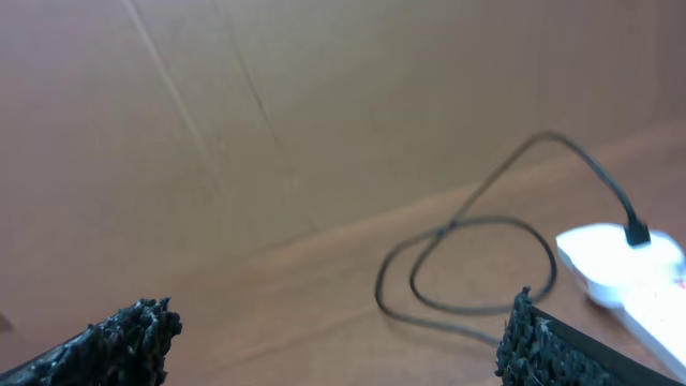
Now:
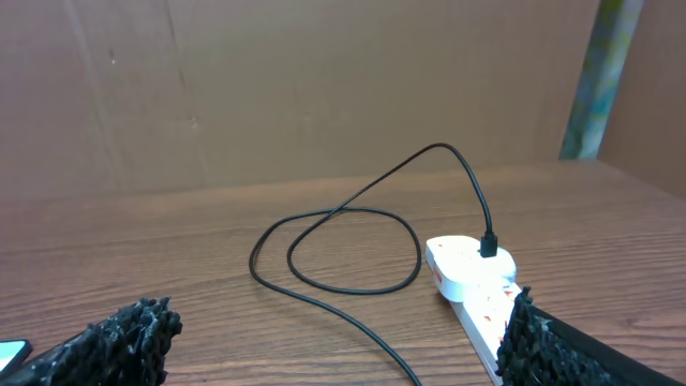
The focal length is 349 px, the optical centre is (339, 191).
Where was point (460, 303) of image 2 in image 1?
[619, 308]
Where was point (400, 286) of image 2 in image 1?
[539, 298]
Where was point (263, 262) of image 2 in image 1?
[388, 294]
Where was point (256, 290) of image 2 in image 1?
[389, 324]
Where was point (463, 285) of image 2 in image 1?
[617, 285]
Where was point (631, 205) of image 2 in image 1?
out of view
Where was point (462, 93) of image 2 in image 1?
[553, 71]
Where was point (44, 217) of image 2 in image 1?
[198, 285]
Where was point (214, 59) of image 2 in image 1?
[299, 117]
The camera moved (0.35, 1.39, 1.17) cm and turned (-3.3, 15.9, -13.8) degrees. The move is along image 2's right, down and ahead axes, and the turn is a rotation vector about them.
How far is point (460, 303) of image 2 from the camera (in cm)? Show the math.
In image 1: (619, 308)
Lens distortion: small
Corrected for the turn = (619, 308) rotated by (3.3, -15.9, 13.8) degrees = (457, 314)
Shift in y = 314 - 303 = 11 px
Pixels from centre = 314 - 191 = 123 px
Depth = (focal length × move down - pixels from centre × move ahead) / shift = (349 × 1.39 - 123 × 1.17) / 11 = (485.11 - 143.91) / 11 = 341.2 / 11 = 31.0 cm
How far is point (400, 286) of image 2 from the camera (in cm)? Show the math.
In image 1: (539, 298)
Lens distortion: small
Corrected for the turn = (539, 298) rotated by (3.3, -15.9, 13.8) degrees = (400, 296)
Shift in y = 296 - 286 = 10 px
Pixels from centre = 296 - 191 = 105 px
Depth = (focal length × move down - pixels from centre × move ahead) / shift = (349 × 1.39 - 105 × 1.17) / 10 = (485.11 - 122.85) / 10 = 362.26 / 10 = 36.2 cm
